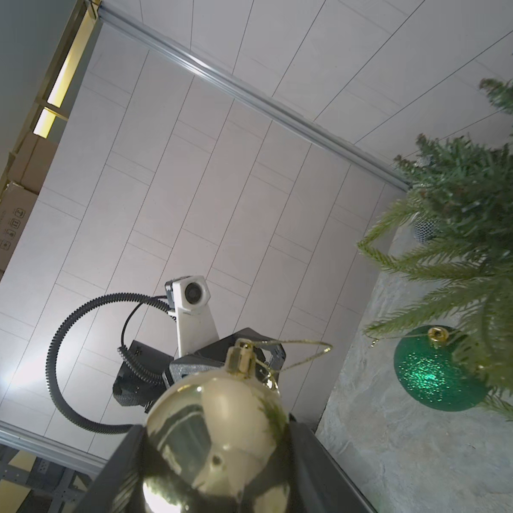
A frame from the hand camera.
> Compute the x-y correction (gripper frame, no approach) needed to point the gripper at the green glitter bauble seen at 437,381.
0.154 m right, 0.067 m down
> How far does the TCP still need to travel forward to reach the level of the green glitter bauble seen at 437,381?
0.086 m
